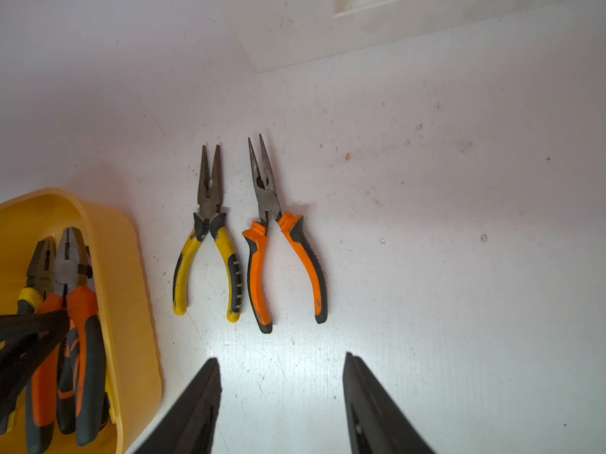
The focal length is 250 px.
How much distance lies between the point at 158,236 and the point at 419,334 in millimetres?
272

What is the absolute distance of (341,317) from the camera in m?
0.235

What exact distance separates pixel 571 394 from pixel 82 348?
0.414m

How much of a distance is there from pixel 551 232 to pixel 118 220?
1.267 ft

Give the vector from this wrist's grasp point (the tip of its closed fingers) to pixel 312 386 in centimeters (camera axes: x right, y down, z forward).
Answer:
(1.3, 8.8, 14.3)

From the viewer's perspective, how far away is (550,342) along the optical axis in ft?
0.695

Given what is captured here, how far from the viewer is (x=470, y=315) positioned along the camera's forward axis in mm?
220

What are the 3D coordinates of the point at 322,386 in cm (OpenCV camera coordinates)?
(1.7, 13.8, 23.7)

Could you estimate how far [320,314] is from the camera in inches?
8.77

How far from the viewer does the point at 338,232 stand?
9.33 inches

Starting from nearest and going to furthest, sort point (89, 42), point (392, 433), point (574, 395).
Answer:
1. point (392, 433)
2. point (574, 395)
3. point (89, 42)

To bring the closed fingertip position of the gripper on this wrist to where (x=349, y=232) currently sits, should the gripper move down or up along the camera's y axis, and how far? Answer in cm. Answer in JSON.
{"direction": "up", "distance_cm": 4.5}

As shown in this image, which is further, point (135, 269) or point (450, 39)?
point (135, 269)

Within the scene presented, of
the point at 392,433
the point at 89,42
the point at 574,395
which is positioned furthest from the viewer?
the point at 89,42

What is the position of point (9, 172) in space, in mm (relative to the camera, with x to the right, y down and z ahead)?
(-378, -66, 304)

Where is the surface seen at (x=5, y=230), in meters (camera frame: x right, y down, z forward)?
(-0.316, 0.004, 0.251)

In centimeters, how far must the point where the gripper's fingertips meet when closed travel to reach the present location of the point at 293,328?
15.3

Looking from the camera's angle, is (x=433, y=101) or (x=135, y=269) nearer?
(x=433, y=101)

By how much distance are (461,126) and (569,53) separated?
0.091m

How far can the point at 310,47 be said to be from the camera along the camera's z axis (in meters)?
0.229

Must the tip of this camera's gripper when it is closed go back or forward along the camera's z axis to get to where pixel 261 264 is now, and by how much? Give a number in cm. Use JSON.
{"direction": "forward", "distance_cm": 14.2}

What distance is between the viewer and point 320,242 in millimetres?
239

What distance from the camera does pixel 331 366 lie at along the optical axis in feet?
0.775

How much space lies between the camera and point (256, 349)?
247mm

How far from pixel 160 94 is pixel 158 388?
293 mm

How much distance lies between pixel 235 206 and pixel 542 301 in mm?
272

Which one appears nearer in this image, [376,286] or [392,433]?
[392,433]
